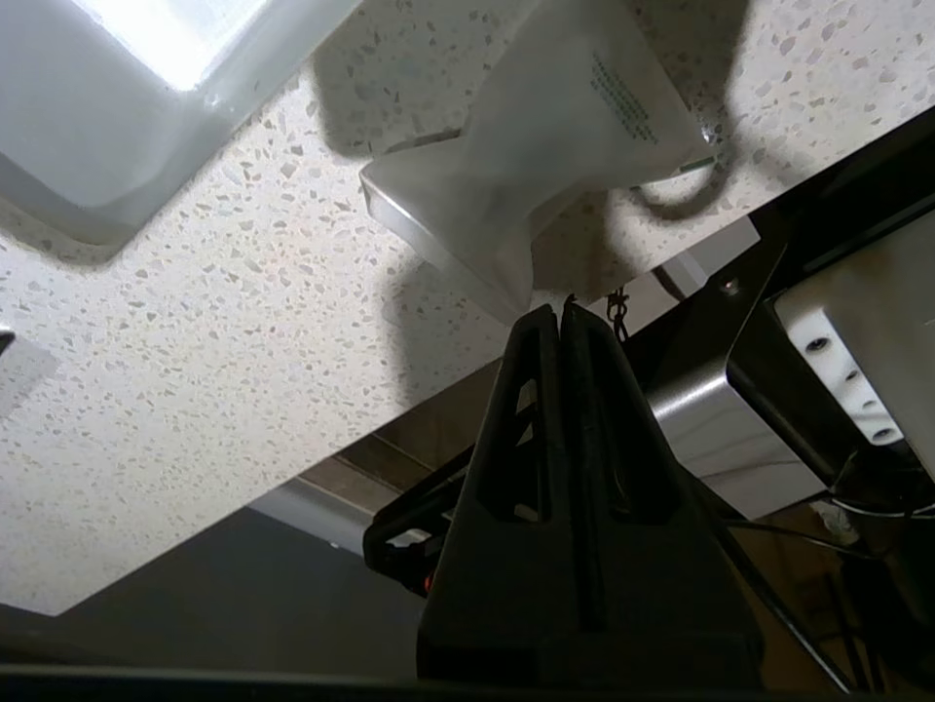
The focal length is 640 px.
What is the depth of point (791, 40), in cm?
17.8
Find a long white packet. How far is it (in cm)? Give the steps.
Position in the image: (581, 125)
Edge pixels: (422, 255), (651, 52)
Span in the image = √((651 − 422)² + (255 − 52)²) = 306 px
True span ≈ 8.4 cm
Distance = focal length × true span ÷ span in the image = 640 × 8.4 ÷ 306 = 17.6 cm
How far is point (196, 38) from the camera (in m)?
0.242
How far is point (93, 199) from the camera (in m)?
0.240
